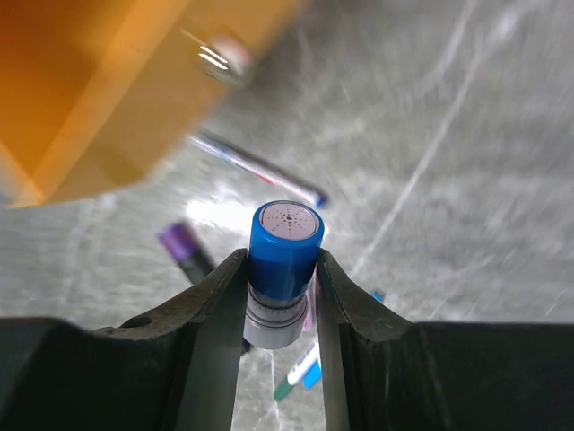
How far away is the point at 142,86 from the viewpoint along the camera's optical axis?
0.15 metres

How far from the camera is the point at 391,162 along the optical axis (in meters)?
0.28

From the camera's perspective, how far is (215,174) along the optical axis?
328mm

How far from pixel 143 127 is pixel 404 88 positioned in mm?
191

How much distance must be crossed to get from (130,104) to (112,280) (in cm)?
30.2

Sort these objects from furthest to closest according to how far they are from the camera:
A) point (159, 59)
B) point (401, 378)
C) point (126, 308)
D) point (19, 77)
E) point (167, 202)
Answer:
point (126, 308), point (167, 202), point (19, 77), point (159, 59), point (401, 378)

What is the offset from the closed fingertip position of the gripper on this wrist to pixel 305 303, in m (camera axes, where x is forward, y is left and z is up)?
(0.008, -0.010, -0.021)

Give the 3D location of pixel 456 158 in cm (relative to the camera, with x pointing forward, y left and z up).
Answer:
(26.7, -12.4, 4.2)

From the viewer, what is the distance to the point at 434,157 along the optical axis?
10.70 inches

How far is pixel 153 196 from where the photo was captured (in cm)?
35.3

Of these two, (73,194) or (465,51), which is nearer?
(73,194)

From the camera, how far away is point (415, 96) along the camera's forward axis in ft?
0.87

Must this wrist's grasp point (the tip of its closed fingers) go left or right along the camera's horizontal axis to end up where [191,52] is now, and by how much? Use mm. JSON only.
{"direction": "left", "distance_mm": 39}

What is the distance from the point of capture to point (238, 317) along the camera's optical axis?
0.12 m

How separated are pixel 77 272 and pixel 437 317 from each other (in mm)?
392

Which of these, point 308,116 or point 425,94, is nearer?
point 425,94

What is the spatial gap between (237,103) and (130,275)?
0.22m

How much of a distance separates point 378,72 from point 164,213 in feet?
0.78

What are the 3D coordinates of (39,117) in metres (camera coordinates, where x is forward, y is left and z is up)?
(0.201, 0.146, 0.055)

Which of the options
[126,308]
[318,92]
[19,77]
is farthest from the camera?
[126,308]

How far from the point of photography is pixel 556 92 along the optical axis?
0.24 m

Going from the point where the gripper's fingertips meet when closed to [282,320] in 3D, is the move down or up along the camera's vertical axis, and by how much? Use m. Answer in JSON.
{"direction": "down", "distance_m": 0.027}

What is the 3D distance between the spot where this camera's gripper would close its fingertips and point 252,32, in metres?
0.11

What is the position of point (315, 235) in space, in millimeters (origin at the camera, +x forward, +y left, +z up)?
(130, -8, -8)

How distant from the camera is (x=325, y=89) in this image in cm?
28.2

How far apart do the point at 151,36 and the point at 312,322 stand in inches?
10.76

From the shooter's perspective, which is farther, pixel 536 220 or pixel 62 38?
pixel 536 220
